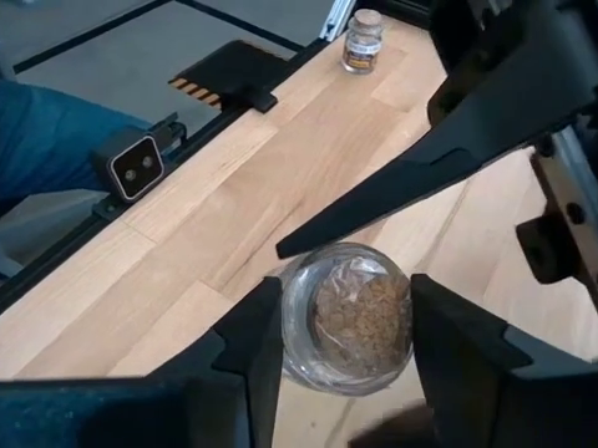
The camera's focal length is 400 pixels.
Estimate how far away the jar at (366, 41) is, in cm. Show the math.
Actual span ≈ 3.9 cm
Endpoints: (345, 38), (380, 44)
Span in the image = √((380 - 345)² + (44 - 38)²) = 36 px
Depth = focal length × actual span / span in the image = 400 × 3.9 / 36 = 43.3 cm
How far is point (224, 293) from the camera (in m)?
0.294
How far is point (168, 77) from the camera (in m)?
1.759
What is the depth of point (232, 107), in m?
0.422
